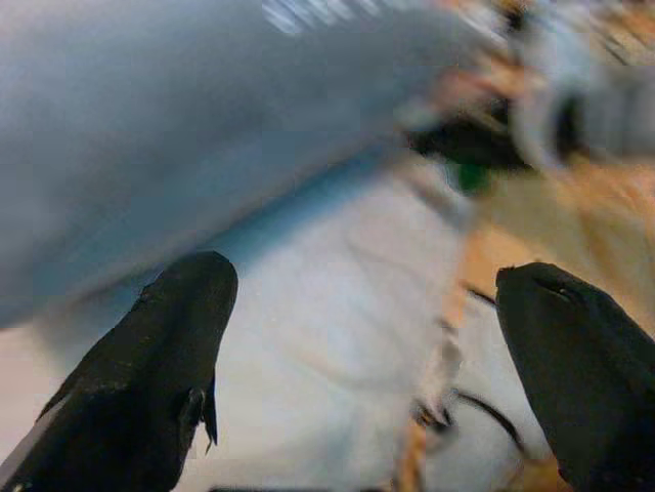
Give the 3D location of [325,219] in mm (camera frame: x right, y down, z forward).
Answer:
(-4, -21, 342)

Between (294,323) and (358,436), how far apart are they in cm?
8.3

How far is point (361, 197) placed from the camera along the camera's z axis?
35.8cm

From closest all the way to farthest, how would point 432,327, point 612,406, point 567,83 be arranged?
1. point 612,406
2. point 567,83
3. point 432,327

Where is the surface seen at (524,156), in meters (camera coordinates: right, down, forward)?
(0.128, -0.059, 0.273)

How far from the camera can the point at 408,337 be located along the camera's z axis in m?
0.286

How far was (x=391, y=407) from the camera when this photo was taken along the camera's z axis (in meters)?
0.268

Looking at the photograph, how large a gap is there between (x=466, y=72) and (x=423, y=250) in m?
0.140

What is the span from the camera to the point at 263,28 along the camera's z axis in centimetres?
21.7

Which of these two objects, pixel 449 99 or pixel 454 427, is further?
pixel 449 99

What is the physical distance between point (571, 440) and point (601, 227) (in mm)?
316

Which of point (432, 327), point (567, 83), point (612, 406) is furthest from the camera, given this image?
point (432, 327)

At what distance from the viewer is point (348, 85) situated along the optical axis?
250mm

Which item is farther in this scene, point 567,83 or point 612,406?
point 567,83

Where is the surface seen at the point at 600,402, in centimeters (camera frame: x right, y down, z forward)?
(4.3, 2.5, 6.6)

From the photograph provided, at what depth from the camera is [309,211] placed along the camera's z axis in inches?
13.65

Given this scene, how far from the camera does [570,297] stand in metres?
0.075

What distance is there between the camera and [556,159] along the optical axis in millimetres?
257

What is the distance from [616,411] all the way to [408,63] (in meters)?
0.261

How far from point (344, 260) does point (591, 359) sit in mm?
252

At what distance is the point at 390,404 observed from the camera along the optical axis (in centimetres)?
26.8

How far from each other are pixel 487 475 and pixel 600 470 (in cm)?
22.7
